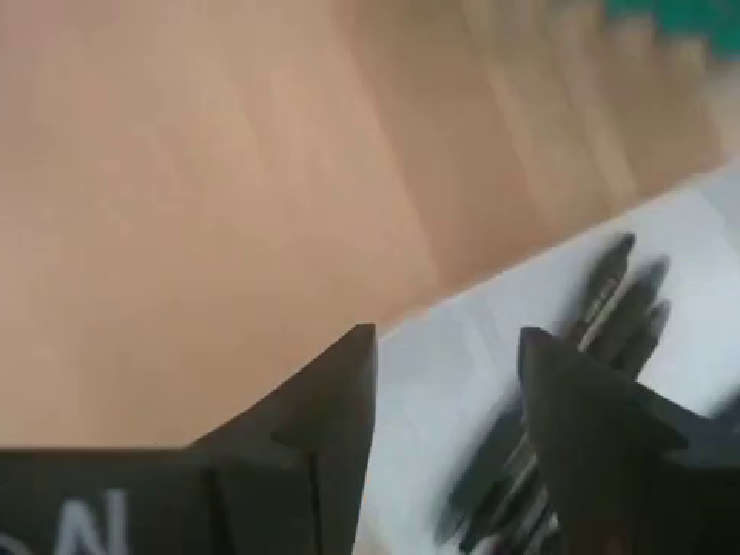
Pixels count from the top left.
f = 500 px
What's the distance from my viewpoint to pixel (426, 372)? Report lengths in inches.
7.6 inches.
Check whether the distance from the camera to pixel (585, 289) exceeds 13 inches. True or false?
False.
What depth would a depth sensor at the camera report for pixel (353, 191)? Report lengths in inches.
7.5 inches.
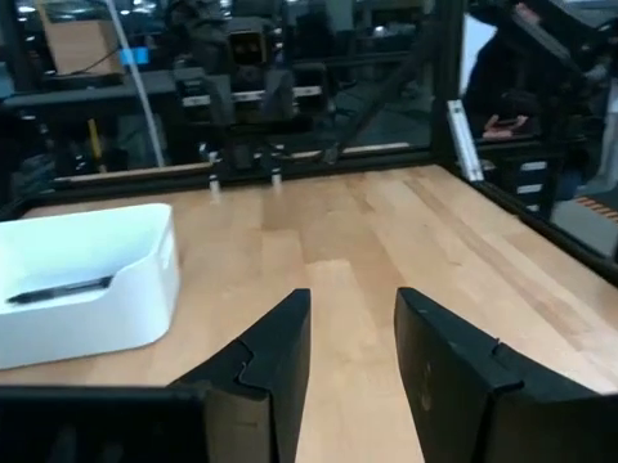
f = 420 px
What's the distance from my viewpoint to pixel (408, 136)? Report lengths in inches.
31.3 inches.
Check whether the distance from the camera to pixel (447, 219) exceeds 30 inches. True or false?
False.
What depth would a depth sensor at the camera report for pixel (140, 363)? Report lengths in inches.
13.4 inches.
